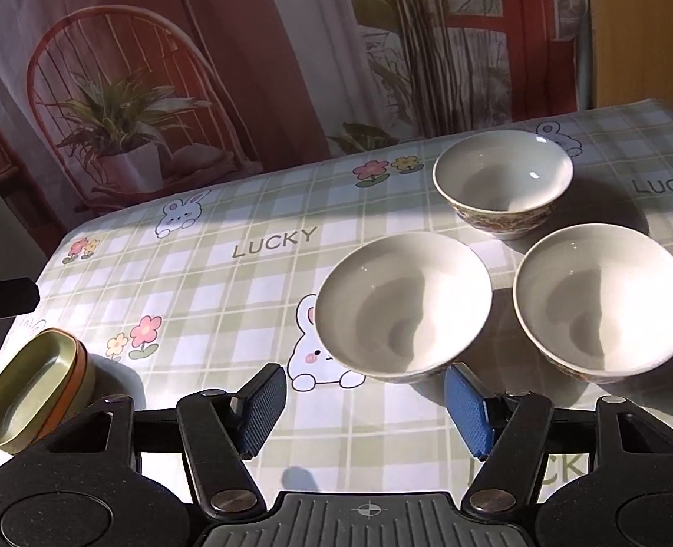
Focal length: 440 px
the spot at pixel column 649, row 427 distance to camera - 6.8 cm
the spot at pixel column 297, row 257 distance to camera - 43.5 cm
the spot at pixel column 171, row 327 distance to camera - 42.1 cm
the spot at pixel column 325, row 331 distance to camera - 29.1 cm
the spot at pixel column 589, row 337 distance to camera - 26.3 cm
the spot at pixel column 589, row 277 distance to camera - 27.4 cm
